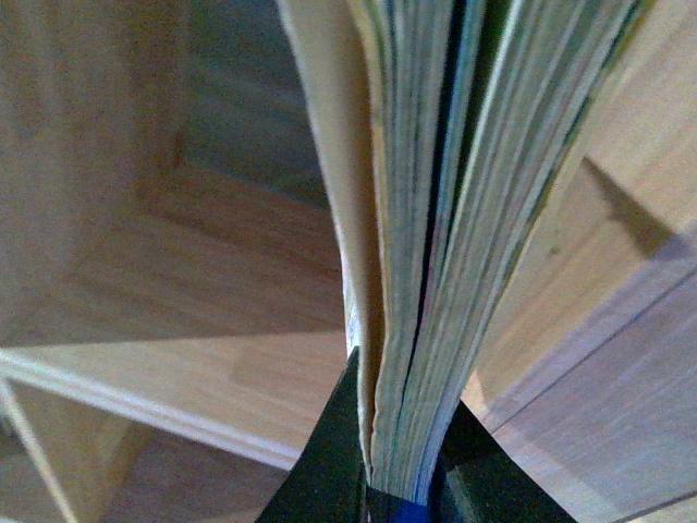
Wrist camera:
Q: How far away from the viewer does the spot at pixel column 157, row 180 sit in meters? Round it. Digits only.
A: 0.48
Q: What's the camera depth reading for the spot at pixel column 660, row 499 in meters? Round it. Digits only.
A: 0.28
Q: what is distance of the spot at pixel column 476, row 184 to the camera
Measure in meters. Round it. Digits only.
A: 0.06
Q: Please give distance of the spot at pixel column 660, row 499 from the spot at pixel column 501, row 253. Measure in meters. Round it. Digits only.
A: 0.33
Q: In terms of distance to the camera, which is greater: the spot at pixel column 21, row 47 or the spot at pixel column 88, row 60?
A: spot at pixel column 88, row 60
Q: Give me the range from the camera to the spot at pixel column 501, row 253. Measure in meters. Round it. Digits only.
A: 0.06
